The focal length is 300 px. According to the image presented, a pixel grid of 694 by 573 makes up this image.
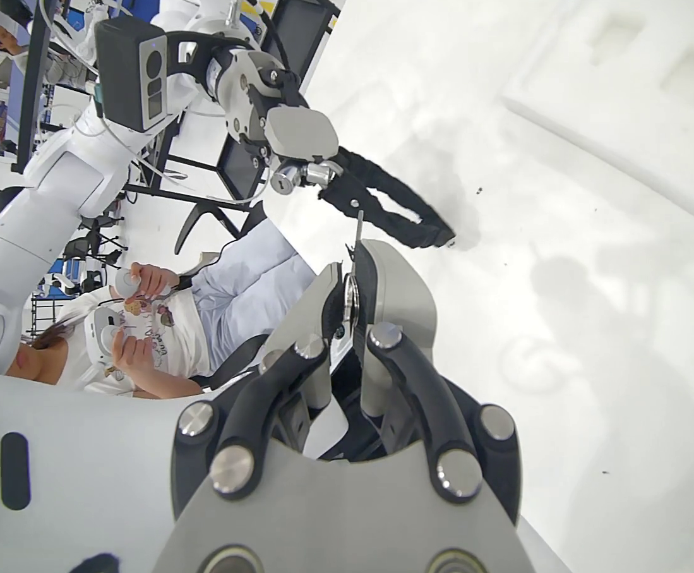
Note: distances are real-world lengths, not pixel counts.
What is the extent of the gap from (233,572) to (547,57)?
0.468 meters

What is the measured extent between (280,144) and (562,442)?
434mm

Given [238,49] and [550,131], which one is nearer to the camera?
[238,49]

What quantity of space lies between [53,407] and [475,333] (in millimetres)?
505

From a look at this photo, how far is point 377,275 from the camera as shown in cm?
10.5

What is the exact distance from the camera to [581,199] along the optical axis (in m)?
0.318

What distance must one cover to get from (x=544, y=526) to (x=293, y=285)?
2.112 ft

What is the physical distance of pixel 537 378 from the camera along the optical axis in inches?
14.11

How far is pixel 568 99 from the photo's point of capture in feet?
0.954

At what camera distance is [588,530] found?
0.320 meters

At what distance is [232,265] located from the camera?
90.5 cm

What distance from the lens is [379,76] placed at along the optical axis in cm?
50.0

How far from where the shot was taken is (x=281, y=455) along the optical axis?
65mm

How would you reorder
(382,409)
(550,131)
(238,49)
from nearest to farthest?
(382,409), (238,49), (550,131)

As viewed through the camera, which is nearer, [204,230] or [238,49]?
[238,49]

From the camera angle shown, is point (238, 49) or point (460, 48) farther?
point (460, 48)

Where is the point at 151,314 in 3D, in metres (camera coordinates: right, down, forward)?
(-0.562, 0.080, 0.871)

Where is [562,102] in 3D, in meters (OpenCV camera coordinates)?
(0.238, -0.203, 0.295)

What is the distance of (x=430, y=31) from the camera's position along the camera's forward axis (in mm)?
431

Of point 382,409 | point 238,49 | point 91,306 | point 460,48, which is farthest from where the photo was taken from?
point 91,306

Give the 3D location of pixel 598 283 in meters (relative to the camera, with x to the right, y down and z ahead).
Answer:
(0.279, -0.001, 0.312)

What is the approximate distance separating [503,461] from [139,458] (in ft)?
1.352

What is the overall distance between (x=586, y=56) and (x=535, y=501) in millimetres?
522
